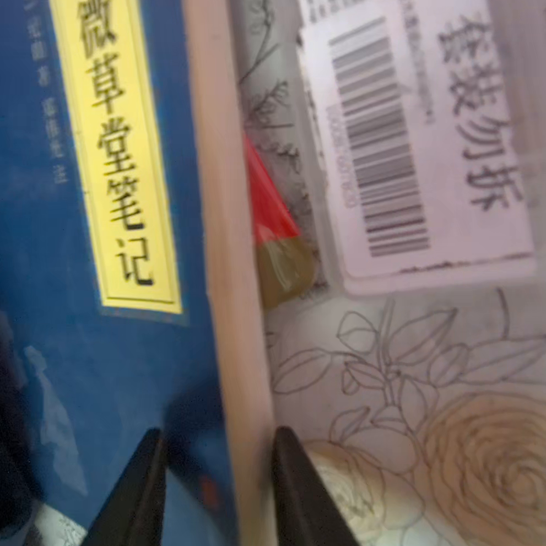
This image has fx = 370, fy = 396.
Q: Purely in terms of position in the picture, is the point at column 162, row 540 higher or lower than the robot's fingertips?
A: lower
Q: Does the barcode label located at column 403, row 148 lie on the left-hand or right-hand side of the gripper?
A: right
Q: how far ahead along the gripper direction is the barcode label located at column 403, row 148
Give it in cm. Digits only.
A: 0.7
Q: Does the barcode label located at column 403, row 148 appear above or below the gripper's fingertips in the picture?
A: above
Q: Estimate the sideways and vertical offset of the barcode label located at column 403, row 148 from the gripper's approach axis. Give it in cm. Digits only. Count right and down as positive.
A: [3.6, -7.1]
